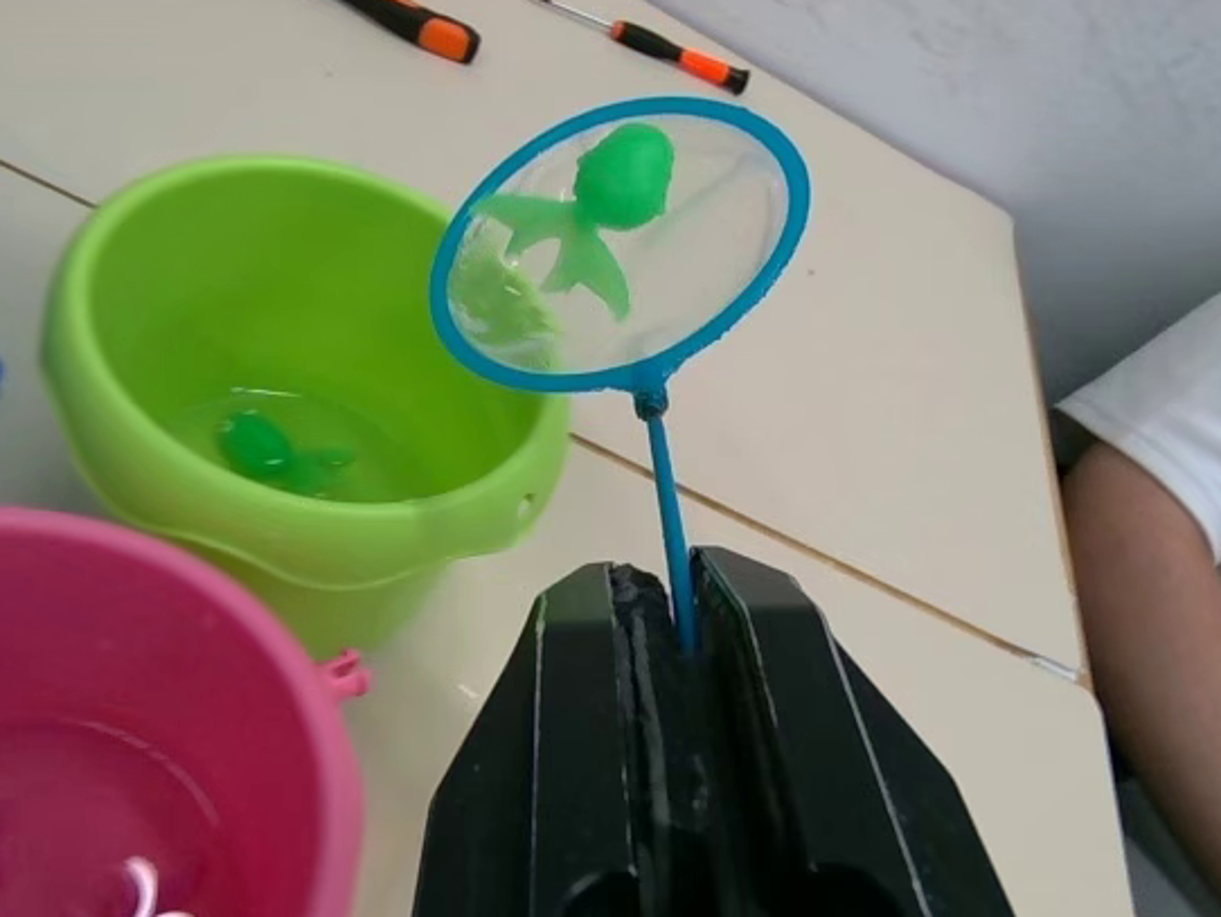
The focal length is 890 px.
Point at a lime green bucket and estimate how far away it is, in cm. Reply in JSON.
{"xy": [300, 402], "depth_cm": 26.1}
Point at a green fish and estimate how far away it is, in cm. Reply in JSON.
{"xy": [595, 208], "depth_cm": 17.8}
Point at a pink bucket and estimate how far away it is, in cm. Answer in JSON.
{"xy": [75, 875], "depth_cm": 17.7}
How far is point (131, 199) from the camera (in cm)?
19.1
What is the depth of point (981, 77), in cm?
60.9
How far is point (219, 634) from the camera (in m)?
0.156
